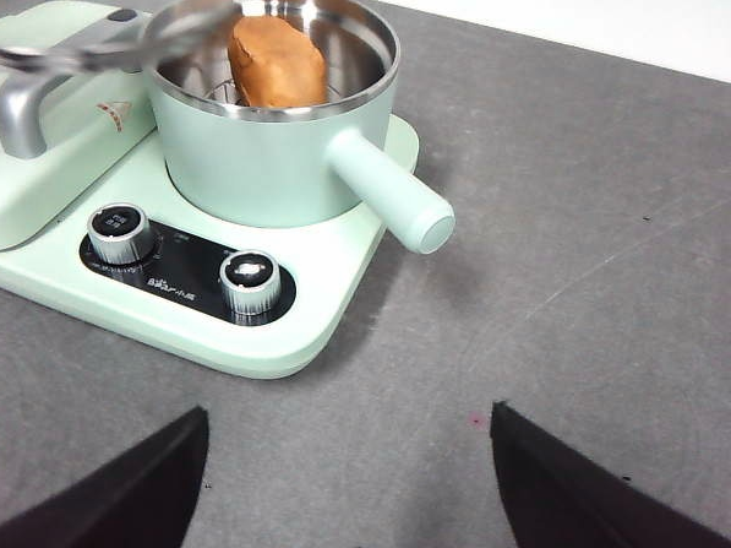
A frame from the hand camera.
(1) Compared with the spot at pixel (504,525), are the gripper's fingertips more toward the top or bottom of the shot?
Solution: top
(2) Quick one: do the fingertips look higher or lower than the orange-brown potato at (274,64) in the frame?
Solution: lower
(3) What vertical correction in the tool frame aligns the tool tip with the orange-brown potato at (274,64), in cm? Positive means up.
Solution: 7.9
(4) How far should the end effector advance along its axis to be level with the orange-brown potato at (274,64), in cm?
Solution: 26.0
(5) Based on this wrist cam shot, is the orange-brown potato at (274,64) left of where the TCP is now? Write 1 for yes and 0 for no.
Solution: 1
